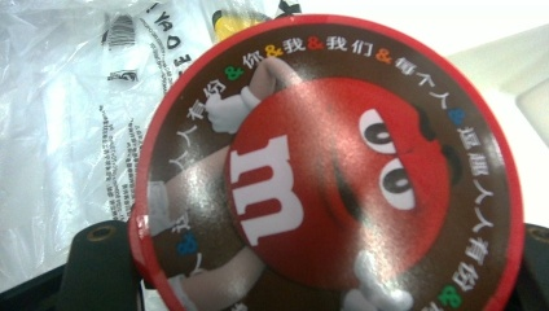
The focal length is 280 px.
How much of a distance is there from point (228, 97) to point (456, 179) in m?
0.053

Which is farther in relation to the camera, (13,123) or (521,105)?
(521,105)

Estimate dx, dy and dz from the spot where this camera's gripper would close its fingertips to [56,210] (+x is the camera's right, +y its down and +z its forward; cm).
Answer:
(-14.6, 2.9, 6.4)

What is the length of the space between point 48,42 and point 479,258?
288 mm

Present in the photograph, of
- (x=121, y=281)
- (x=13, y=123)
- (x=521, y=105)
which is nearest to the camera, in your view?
(x=121, y=281)

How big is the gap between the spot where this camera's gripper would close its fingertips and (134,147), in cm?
13.7

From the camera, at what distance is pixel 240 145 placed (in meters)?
0.062

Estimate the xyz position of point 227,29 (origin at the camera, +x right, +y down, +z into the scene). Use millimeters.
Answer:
(-36, -97, 216)

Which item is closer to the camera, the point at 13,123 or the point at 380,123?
the point at 380,123

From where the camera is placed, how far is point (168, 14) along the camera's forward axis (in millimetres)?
238

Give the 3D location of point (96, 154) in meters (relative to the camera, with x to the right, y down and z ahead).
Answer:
(-0.119, 0.000, 0.187)

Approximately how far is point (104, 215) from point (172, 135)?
0.513 ft

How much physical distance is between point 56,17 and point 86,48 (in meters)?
0.032

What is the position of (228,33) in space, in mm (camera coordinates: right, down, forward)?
(-35, -94, 216)

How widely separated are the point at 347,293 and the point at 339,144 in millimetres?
30

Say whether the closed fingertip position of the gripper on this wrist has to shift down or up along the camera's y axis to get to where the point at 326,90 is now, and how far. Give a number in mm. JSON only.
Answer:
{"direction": "up", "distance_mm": 21}

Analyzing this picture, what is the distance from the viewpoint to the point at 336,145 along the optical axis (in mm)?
62

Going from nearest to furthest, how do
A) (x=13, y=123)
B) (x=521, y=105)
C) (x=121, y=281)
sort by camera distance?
(x=121, y=281) → (x=13, y=123) → (x=521, y=105)

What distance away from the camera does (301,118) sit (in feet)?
0.206

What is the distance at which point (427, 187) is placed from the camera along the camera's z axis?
6.1cm

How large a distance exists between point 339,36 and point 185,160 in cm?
4.4

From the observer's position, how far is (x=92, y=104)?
0.203 meters

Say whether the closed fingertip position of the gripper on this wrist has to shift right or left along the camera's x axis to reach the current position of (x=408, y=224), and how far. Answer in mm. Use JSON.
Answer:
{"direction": "right", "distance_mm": 20}

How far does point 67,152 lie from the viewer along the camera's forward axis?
7.45 inches

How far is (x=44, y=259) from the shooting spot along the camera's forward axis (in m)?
0.166

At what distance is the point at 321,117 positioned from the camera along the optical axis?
2.48 inches

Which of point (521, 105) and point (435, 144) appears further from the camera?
point (521, 105)
